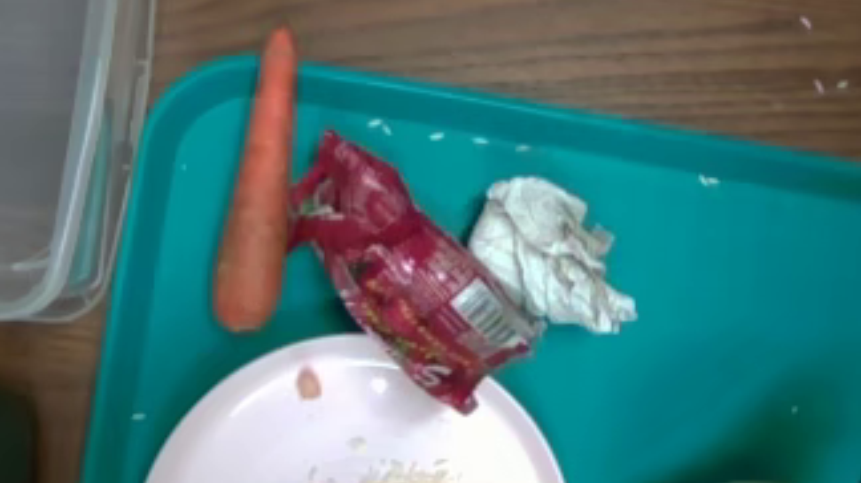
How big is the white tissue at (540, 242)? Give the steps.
True size ≈ 7.8 cm
Endpoints: (493, 190), (618, 327)
Apparent size = √((618 − 493)² + (327 − 190)²) = 185 px
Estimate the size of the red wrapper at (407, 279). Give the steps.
True size ≈ 11.5 cm
Endpoints: (309, 173), (491, 371)
Apparent size = √((491 − 309)² + (371 − 173)²) = 269 px
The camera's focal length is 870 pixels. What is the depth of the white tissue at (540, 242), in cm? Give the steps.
Depth = focal length × true size / apparent size = 870 × 7.8 / 185 = 36.7 cm
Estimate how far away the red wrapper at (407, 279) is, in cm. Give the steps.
Depth = focal length × true size / apparent size = 870 × 11.5 / 269 = 37.2 cm
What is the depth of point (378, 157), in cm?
37.7
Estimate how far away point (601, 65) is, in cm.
41.4
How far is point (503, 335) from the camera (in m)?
0.371
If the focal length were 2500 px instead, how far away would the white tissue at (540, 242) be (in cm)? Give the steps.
Depth = focal length × true size / apparent size = 2500 × 7.8 / 185 = 105.4 cm
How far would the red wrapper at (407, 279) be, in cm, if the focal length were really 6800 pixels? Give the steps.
Depth = focal length × true size / apparent size = 6800 × 11.5 / 269 = 290.7 cm
